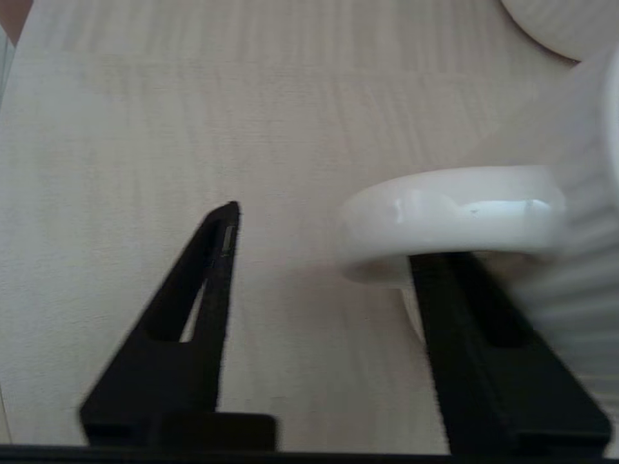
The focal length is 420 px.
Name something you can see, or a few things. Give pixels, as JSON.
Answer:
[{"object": "wider ribbed white mug", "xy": [615, 258]}]

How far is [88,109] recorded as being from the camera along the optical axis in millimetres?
153

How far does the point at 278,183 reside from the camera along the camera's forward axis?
0.527ft

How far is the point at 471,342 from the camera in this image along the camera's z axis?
85mm

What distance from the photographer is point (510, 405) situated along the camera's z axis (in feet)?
0.242

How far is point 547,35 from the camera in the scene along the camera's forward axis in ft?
0.679

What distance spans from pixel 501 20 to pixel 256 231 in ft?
0.544

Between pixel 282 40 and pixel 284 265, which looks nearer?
pixel 284 265

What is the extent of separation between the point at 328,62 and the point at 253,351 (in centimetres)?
12.5

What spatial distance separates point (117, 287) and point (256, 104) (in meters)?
0.088

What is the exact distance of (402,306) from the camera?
0.157 m

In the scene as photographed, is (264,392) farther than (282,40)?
No

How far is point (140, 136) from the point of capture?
6.07 inches

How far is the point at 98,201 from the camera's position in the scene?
143 millimetres

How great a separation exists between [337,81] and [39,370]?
0.507ft

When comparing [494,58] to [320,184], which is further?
[494,58]

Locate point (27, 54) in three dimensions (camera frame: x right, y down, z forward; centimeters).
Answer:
(-10.8, -6.8, 15.4)

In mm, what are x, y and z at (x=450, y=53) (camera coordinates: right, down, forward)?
(65, -84, 200)
